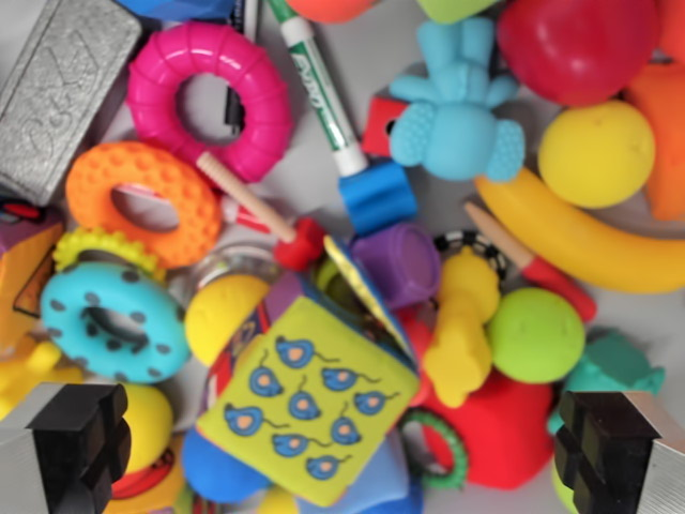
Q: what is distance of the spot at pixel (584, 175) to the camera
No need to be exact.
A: 12 inches
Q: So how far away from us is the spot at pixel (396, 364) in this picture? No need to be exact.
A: 10 inches
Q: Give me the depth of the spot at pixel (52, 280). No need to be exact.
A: 13 inches
